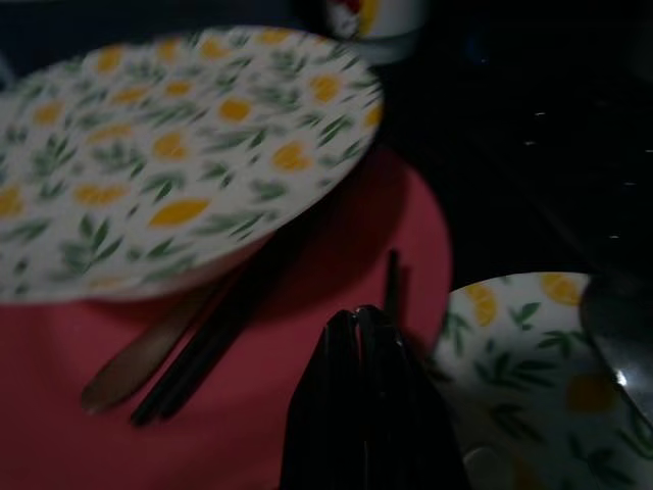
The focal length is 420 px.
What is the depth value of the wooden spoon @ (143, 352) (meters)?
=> 0.157
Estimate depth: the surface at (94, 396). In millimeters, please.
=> 144
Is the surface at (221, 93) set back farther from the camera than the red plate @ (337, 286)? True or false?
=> True
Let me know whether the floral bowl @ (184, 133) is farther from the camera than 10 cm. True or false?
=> True
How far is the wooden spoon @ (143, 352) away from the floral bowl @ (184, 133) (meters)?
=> 0.096
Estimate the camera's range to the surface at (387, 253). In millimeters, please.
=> 185
